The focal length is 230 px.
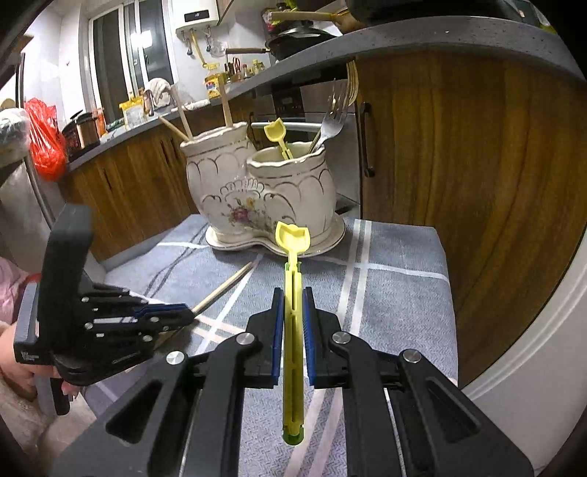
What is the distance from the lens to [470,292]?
11.39 inches

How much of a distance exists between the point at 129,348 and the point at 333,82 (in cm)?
53.5

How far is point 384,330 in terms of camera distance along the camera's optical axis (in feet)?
0.547

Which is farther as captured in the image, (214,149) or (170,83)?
(170,83)

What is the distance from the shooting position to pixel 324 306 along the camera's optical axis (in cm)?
20.2

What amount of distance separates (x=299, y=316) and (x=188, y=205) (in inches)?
55.02

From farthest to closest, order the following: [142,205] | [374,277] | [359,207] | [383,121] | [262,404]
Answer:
[142,205], [359,207], [383,121], [374,277], [262,404]

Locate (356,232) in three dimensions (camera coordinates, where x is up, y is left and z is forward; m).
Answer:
(0.011, -0.084, 0.280)

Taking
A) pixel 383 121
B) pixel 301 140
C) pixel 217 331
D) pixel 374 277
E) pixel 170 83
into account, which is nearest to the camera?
pixel 217 331

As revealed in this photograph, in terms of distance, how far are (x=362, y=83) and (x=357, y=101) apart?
0.041 m

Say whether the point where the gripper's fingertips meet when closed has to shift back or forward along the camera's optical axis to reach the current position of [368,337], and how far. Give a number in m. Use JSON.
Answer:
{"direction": "forward", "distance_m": 0.035}

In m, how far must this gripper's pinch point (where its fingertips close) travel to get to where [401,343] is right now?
0.102

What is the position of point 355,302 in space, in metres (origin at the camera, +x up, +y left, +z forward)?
(-0.057, -0.060, 0.198)

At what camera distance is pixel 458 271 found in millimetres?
308

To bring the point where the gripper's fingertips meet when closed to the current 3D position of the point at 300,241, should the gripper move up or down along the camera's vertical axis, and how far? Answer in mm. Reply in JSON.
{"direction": "up", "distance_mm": 36}

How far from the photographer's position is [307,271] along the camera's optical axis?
24.4 cm

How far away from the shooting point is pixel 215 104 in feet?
3.524

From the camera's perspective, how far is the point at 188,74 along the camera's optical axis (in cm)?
127.9

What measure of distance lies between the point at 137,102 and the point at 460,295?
207.6 centimetres

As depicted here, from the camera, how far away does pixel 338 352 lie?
7.3 centimetres

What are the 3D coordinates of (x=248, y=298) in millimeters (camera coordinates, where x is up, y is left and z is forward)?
(-59, 44, 225)

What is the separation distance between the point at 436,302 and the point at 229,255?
25.0 cm

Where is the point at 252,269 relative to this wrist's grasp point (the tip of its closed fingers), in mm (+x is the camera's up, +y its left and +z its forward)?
(3, 45, 131)

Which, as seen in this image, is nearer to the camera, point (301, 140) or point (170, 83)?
point (301, 140)

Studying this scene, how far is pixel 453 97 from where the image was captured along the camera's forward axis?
196mm

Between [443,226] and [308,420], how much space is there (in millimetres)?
341
